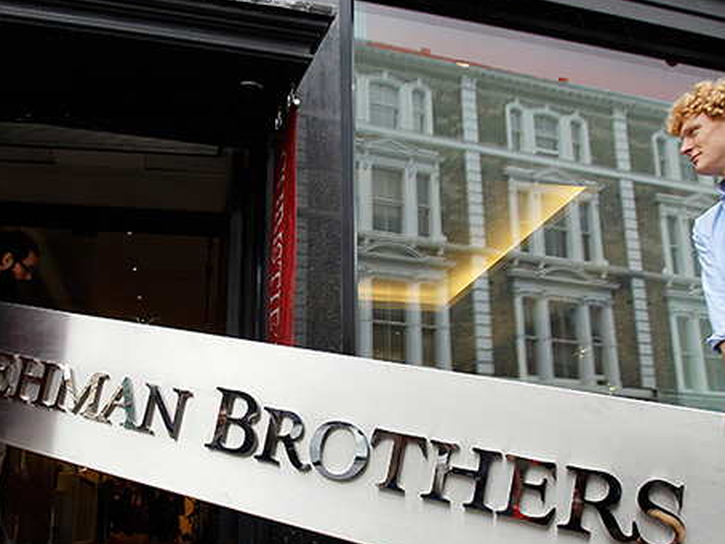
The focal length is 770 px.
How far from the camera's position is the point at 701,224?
263 centimetres

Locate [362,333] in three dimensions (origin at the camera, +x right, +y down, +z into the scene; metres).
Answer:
(0.00, 0.32, 3.97)

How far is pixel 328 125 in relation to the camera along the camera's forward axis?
13.4 feet

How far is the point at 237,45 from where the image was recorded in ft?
11.1

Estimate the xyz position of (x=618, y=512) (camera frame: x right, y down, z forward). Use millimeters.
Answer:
(792, 749, 2446)

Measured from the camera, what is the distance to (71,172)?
238 inches

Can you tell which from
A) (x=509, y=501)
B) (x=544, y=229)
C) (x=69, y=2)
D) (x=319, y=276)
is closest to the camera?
(x=509, y=501)

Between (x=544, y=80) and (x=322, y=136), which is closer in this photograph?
(x=322, y=136)

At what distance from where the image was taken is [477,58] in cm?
484

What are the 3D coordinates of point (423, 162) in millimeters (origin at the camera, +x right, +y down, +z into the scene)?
(344, -627, 4474)

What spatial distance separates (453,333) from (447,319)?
8 cm

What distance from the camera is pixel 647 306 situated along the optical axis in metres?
4.59

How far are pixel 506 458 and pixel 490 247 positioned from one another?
6.67ft

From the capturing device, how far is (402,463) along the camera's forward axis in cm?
261

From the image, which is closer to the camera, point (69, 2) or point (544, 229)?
point (69, 2)

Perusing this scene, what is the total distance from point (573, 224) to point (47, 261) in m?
5.77

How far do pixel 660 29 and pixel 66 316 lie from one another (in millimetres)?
4157

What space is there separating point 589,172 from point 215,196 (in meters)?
2.81

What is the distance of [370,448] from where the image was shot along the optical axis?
261 centimetres

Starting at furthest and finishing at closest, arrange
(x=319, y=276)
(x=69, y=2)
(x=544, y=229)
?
(x=544, y=229), (x=319, y=276), (x=69, y=2)

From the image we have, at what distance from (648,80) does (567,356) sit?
2071mm

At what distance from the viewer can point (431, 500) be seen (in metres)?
2.57
